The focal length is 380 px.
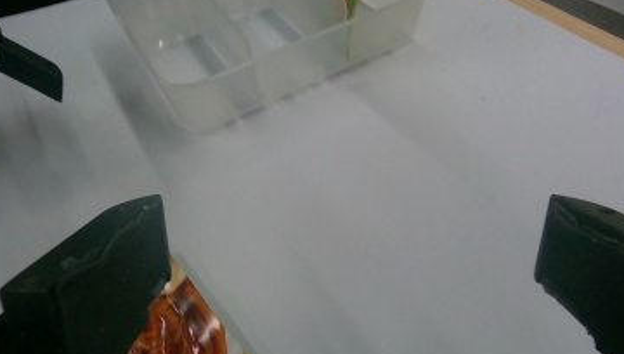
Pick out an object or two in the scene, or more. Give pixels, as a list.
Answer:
- clear box [255, 37]

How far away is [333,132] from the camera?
0.895 ft

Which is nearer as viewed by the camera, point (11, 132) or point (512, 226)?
point (512, 226)

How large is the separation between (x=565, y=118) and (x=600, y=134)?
0.080ft

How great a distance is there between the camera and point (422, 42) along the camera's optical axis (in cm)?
33.3

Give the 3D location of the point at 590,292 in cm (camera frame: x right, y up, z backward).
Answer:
(5.4, -2.2, -7.1)

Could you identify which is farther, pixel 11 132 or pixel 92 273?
pixel 11 132

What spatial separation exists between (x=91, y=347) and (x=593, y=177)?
28.4 cm

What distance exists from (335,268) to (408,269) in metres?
0.041

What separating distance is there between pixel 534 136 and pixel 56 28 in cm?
44.0

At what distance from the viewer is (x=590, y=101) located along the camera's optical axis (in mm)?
282

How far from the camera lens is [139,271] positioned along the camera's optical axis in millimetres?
74

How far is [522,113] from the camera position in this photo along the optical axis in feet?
0.908

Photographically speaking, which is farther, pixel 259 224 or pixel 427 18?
pixel 427 18

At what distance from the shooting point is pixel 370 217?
0.752 ft

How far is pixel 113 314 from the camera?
6.6 cm

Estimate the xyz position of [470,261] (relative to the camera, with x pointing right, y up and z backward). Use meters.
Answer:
(0.089, -0.047, -0.209)

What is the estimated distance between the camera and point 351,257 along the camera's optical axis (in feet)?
0.703
